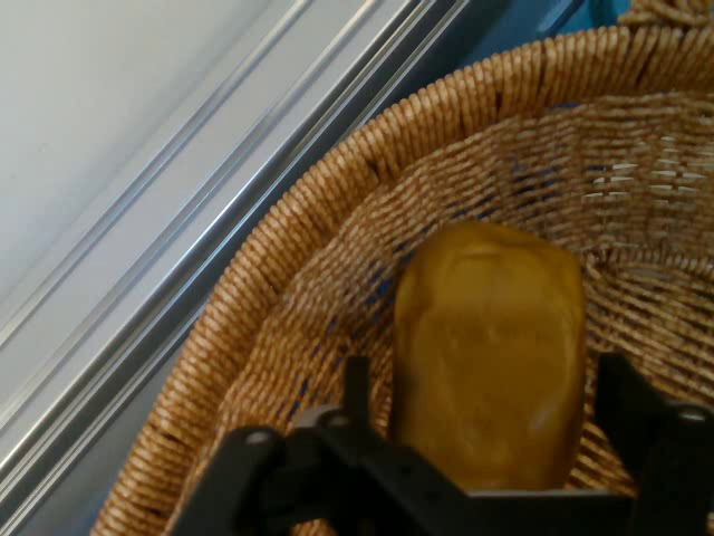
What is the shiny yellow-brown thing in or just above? A woven basket
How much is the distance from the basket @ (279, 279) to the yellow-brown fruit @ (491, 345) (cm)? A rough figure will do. Approximately 6 cm.
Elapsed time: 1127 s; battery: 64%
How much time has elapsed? 1127 s
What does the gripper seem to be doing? It seems to be picking up a yellow-brown item from a basket or placing it there.
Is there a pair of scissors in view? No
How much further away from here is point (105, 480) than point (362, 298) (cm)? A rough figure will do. Approximately 10 cm.
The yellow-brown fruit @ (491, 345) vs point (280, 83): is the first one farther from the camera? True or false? False.
